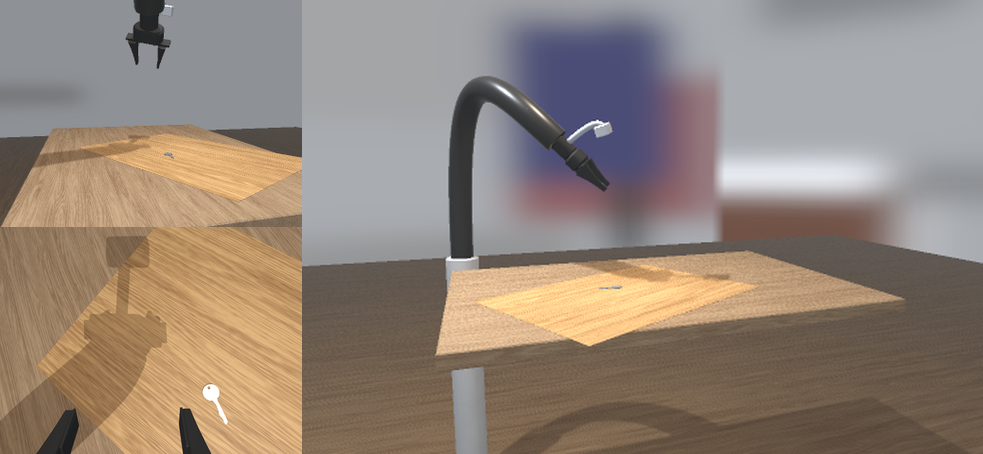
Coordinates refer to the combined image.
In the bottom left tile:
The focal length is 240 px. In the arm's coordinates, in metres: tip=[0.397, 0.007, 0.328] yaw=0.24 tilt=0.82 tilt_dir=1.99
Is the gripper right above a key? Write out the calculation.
Key: pixel (213, 396)
Going straight down, the gripper lands at: (173, 413)
Gap right in the picture ≈ 0.055 m
Gap up in the picture ≈ 0.020 m
Picture right, in the arm's axes = (cos(yaw), sin(yaw)) = (cos(0.24), sin(0.24)) = (0.971, 0.238)
Picture up, in the arm's axes = (-sin(yaw), cos(yaw)) = (-0.238, 0.971)
Move = gap right · picture right + gap up · picture up = 0.055 · (0.971, 0.238) + 0.020 · (-0.238, 0.971) = (0.049, 0.033) m
Goal = tip + move = (0.397, 0.007) + (0.049, 0.033) = (0.446, 0.040) m
Distance to move = √(0.049² + 0.033²) = 0.059 m
Lined up (within 0.02 m)? 0.059 ≥ 0.02, so no
